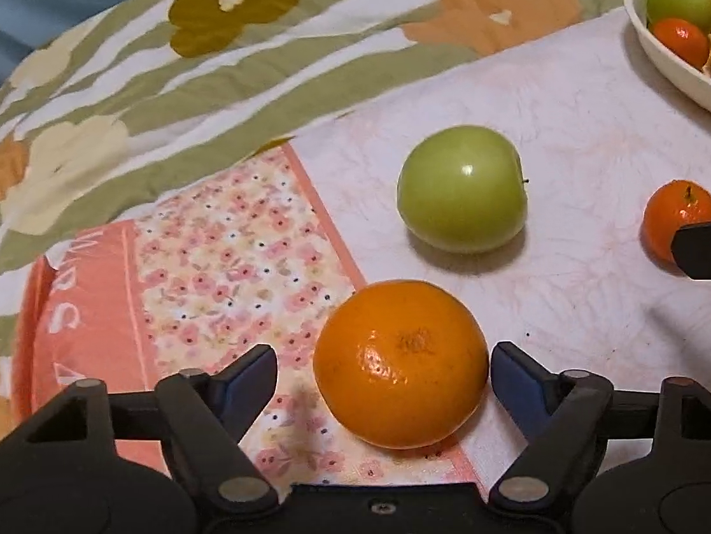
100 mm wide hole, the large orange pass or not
yes
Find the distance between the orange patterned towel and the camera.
233 mm
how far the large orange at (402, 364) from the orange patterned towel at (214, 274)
133 mm
